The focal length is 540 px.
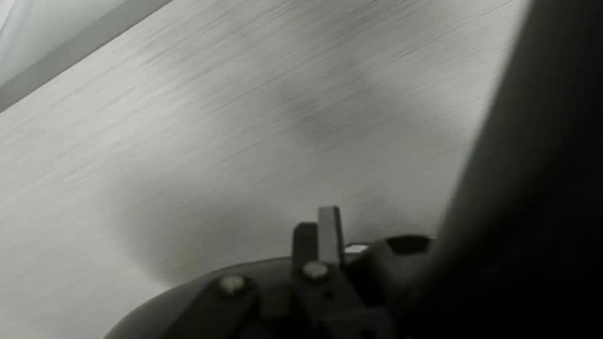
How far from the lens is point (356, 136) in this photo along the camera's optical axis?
39.4cm

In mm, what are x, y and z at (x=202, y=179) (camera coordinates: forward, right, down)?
(414, -76, 8)

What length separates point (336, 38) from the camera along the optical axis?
1.086 feet

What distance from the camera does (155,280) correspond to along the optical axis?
0.51m

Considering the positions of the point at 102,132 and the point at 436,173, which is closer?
the point at 102,132

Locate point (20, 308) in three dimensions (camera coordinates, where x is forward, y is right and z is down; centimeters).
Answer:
(52.4, -27.1, 13.4)

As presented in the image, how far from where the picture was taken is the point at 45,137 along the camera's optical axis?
0.37m

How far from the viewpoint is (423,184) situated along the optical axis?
17.26 inches

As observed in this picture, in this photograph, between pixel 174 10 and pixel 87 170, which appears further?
pixel 87 170

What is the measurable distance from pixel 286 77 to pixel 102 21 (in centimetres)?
11.5

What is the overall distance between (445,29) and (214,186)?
20.6 cm

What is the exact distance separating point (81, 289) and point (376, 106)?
12.97 inches

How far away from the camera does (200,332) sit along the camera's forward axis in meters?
0.10

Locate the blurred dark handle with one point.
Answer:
[580, 134]

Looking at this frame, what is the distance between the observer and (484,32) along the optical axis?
1.104 ft

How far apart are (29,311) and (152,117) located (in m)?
0.29

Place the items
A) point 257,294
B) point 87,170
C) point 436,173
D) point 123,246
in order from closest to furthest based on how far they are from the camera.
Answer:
point 257,294
point 87,170
point 436,173
point 123,246

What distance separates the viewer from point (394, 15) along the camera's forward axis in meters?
0.32
